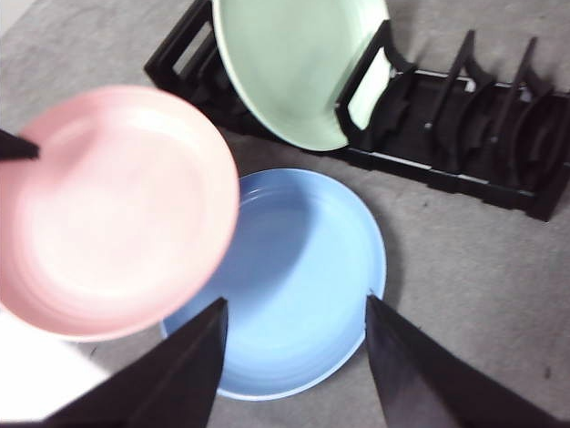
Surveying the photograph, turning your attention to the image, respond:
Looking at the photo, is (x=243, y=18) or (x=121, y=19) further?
(x=121, y=19)

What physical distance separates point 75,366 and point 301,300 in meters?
0.222

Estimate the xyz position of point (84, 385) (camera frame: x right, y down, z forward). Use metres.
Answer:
(-0.180, 0.154, 0.374)

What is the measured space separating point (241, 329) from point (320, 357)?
74 millimetres

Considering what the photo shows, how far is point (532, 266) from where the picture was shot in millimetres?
311

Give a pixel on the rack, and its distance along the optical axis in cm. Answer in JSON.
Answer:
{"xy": [469, 149], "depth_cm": 35.1}

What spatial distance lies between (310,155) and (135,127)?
170 millimetres

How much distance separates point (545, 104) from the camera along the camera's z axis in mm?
348

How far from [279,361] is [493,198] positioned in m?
0.218

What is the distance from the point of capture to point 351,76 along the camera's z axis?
0.354 m

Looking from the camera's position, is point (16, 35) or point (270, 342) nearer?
point (270, 342)

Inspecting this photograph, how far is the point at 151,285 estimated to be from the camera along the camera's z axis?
0.301 m

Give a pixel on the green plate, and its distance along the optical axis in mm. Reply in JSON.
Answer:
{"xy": [292, 64], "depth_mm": 366}

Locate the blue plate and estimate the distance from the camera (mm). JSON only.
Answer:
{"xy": [296, 276], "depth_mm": 357}

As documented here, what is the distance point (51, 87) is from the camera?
23.95 inches

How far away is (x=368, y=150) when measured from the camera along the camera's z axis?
1.222ft

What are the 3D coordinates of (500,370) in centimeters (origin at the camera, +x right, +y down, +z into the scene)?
(15.1, 10.9, 28.6)

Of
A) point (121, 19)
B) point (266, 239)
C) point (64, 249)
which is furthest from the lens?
point (121, 19)

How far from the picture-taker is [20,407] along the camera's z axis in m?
0.382

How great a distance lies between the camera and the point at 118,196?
327 millimetres

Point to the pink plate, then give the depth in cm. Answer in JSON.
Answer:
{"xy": [114, 208], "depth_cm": 32.5}
